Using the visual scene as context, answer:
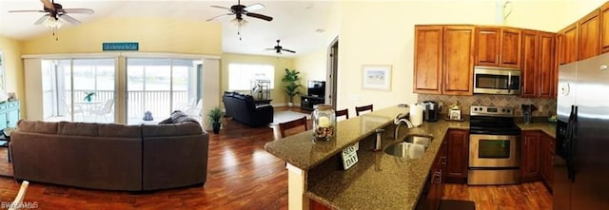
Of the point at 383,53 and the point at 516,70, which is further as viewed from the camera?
the point at 383,53

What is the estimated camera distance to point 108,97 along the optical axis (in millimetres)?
7574

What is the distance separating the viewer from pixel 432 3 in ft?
15.0

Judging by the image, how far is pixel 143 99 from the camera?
797 cm

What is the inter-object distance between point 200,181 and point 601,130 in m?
3.75

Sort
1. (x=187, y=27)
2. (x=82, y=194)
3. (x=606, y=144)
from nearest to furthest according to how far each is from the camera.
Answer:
(x=606, y=144) < (x=82, y=194) < (x=187, y=27)

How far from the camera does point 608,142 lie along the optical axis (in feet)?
7.00

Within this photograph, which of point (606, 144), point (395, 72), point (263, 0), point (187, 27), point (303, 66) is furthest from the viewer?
point (303, 66)

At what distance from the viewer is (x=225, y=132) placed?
7449 mm

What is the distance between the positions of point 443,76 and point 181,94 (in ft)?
20.5

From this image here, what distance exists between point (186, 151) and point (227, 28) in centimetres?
514

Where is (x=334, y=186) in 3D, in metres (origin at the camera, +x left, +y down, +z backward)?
(-0.15, 0.40, -1.60)

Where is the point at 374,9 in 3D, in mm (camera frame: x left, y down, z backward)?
(-1058, -1439, -4887)

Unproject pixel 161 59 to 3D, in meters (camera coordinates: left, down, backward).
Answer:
(3.27, -1.04, -7.38)

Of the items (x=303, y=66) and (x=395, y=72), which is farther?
(x=303, y=66)

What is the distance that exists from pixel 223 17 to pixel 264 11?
988mm

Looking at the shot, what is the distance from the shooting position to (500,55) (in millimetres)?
4020

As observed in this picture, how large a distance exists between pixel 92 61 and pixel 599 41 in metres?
8.73

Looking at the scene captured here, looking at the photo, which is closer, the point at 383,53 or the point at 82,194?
the point at 82,194

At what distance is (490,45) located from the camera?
13.1 feet

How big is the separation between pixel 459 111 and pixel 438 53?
0.84m

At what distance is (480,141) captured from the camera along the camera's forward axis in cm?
385

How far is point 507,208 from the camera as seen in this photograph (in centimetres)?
329
